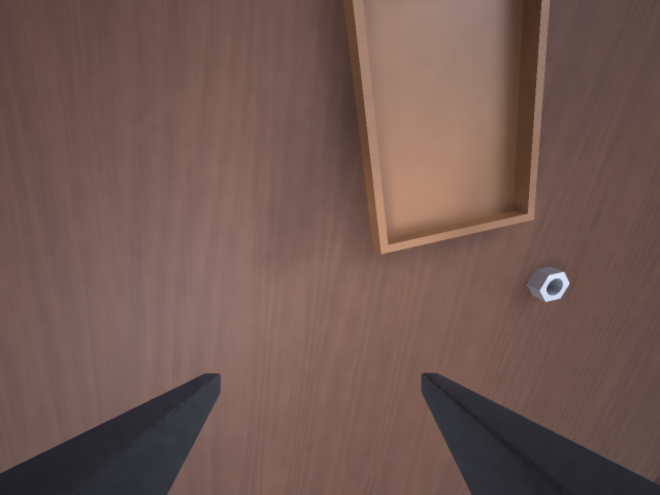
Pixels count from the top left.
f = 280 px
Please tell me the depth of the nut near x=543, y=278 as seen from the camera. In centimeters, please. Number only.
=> 17.8
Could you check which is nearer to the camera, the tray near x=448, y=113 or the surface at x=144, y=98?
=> surface at x=144, y=98
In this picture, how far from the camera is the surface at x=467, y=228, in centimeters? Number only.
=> 15.2
